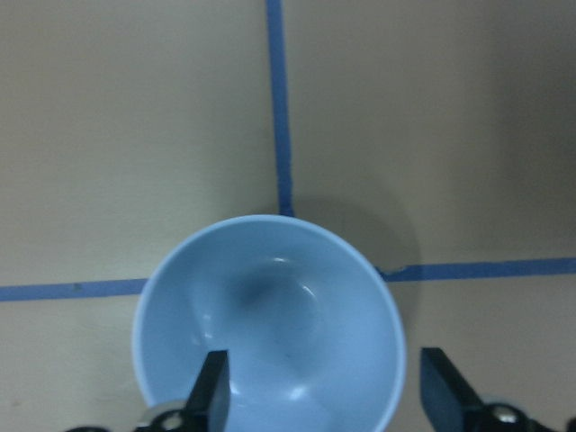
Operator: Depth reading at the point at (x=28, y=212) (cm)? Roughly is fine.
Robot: Looks like 27 cm.
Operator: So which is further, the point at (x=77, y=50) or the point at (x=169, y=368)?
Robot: It's the point at (x=77, y=50).
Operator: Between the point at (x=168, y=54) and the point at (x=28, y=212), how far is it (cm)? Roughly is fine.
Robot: I get 13 cm.
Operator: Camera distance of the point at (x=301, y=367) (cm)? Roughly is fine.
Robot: The camera is 25 cm from the point at (x=301, y=367).
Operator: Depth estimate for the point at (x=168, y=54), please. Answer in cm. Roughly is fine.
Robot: Looks like 26 cm.
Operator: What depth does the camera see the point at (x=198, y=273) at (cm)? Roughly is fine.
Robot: Somewhere near 23 cm.
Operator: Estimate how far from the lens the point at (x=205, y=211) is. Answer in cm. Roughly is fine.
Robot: It's about 26 cm away.
